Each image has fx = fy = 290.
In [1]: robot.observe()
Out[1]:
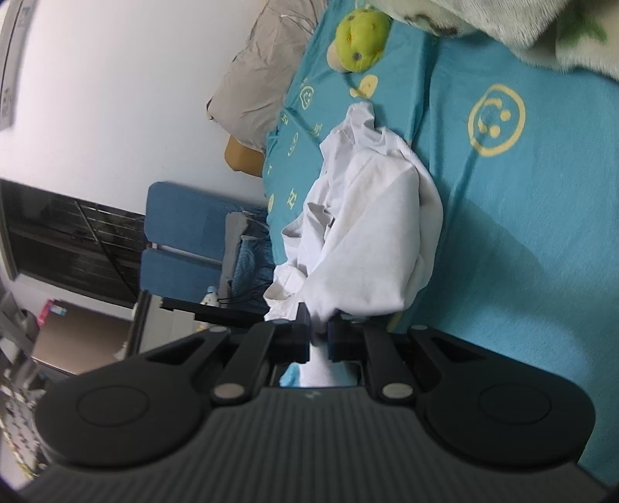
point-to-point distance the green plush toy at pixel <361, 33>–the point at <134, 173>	1.4 m.
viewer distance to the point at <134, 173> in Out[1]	1.3 m.
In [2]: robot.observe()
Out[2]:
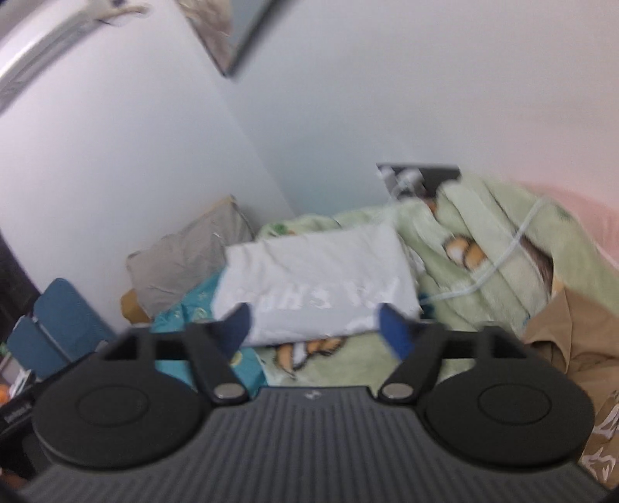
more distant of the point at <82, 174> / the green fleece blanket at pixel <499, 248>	The point at <82, 174>.
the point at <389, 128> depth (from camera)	0.6 m.
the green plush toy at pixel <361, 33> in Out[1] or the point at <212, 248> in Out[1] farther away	The point at <212, 248> in Out[1].
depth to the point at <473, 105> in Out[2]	0.4 m.
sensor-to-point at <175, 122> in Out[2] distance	1.3 m.
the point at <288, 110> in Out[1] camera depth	0.9 m.
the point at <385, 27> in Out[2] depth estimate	0.4 m.
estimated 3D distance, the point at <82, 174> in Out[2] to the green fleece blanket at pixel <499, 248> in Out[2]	1.7 m.
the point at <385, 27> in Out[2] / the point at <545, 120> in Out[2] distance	0.3 m.
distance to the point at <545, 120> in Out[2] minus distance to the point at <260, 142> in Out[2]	-1.0 m.
